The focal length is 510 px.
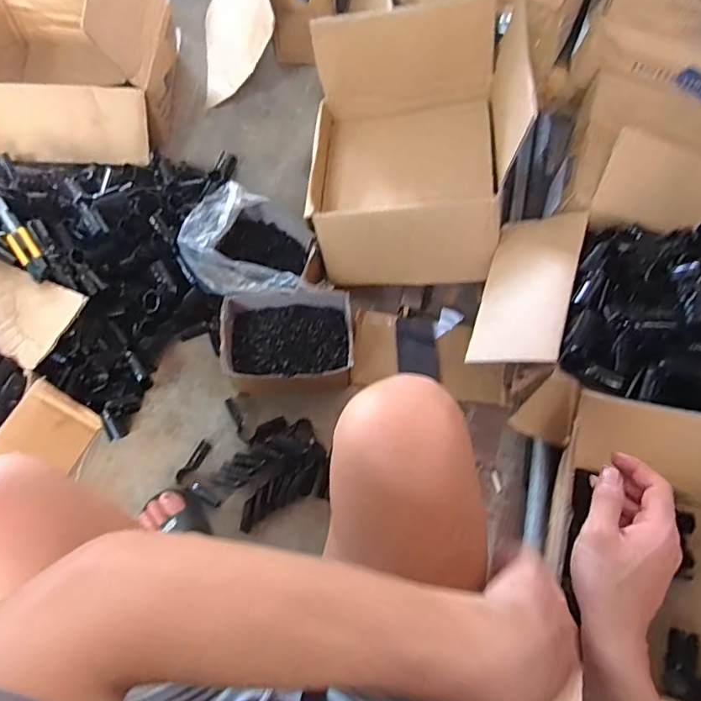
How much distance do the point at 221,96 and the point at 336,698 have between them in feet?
3.716

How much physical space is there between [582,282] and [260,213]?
577mm

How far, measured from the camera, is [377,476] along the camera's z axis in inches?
14.80

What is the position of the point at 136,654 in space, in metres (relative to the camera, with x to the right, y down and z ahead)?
(-0.105, 0.149, 0.244)

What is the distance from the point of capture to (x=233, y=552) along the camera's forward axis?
27.8 centimetres

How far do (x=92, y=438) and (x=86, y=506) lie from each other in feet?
1.529

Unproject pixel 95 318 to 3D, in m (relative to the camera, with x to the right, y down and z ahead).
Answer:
(-0.414, -0.050, 0.826)

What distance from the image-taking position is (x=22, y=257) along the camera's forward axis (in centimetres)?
82.6

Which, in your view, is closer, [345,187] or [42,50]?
[345,187]

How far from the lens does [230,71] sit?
1.094 m

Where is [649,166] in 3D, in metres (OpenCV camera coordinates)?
(0.465, -0.286, 0.799)

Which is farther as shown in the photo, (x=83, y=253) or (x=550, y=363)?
(x=83, y=253)

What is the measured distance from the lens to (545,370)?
0.695 meters

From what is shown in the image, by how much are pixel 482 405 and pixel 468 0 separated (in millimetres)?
670

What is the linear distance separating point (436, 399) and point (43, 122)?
3.248 feet

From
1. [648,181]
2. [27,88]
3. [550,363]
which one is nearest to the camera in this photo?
[550,363]

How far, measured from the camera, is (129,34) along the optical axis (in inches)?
42.07

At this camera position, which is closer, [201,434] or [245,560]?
[245,560]

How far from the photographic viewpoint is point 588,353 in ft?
2.171

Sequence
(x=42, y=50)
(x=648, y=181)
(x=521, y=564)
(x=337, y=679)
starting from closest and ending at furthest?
(x=337, y=679), (x=521, y=564), (x=648, y=181), (x=42, y=50)

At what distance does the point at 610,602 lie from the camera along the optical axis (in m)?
0.372

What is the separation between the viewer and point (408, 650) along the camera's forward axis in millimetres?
262

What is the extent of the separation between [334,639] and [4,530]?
10.92 inches
